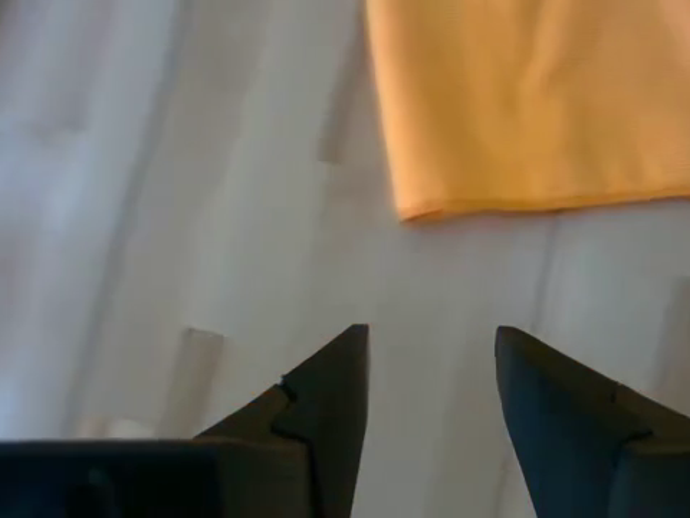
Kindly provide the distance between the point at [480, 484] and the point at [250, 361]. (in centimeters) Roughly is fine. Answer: approx 12 centimeters
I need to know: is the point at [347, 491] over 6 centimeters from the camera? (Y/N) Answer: Y
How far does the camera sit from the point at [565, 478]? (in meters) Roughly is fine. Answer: Roughly 0.07 meters from the viewpoint.
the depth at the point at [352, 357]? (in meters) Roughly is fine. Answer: Around 0.09 meters.
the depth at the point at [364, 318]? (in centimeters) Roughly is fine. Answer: Roughly 22 centimeters from the viewpoint.
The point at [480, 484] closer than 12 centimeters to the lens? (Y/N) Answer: N
